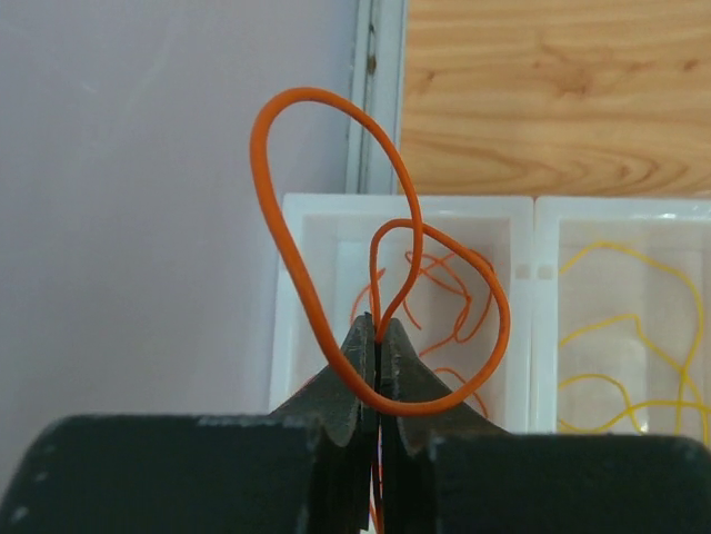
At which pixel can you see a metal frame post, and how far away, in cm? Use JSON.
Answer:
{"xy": [376, 100], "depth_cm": 34.9}

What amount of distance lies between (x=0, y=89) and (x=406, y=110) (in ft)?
0.83

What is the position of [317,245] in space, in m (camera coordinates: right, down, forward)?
(-0.019, -0.011, 0.251)

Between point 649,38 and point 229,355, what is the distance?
310mm

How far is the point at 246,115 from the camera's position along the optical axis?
0.20m

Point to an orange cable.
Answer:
(281,223)

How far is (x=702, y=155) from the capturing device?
0.906 ft

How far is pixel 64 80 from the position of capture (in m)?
0.11

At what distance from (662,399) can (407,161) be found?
0.685ft

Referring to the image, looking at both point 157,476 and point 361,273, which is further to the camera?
point 361,273

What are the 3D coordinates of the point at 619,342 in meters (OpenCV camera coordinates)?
(0.155, 0.044, 0.271)

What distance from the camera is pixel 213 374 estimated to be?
7.18 inches

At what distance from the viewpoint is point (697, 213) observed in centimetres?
20.2

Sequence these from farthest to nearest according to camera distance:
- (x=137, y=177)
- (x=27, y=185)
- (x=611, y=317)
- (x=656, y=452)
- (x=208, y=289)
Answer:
(x=611, y=317), (x=208, y=289), (x=137, y=177), (x=27, y=185), (x=656, y=452)

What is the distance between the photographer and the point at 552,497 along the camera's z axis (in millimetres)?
30

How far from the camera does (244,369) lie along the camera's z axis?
209 millimetres

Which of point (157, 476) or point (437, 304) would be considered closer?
point (157, 476)

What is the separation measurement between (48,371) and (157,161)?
0.06 meters

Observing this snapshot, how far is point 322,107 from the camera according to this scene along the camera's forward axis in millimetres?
300
